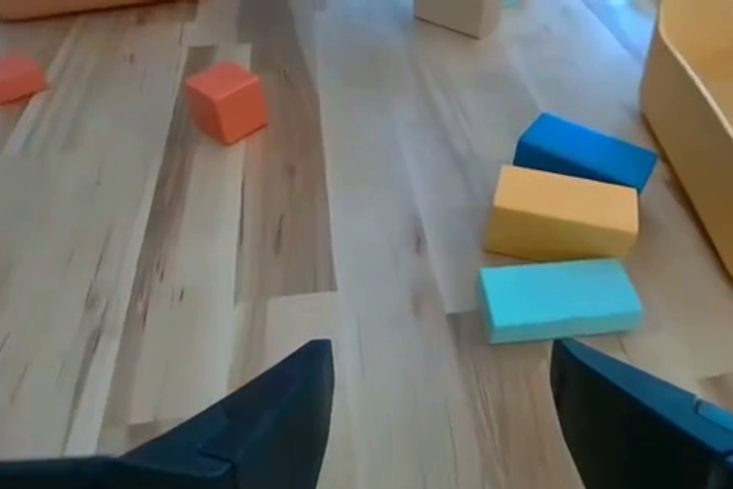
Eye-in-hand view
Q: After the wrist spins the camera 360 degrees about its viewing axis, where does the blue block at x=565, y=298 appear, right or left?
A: Right.
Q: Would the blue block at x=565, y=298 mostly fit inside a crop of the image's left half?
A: No.
